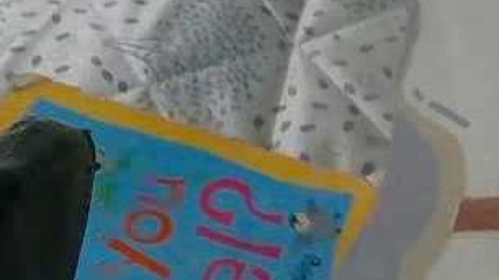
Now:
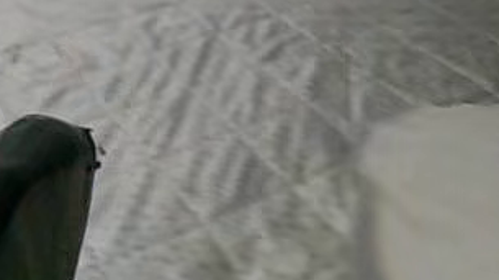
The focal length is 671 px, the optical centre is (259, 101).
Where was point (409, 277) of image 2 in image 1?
out of view
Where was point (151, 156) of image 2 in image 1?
out of view
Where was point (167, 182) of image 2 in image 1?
out of view
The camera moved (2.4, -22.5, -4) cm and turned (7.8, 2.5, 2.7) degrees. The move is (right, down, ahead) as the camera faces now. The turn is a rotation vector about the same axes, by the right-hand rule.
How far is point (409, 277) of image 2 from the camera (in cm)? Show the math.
Match in image 1: out of view, so can't triangulate
Depth ~ 39.3 cm
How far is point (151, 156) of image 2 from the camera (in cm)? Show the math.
Match in image 1: out of view, so can't triangulate
Depth ~ 66.4 cm
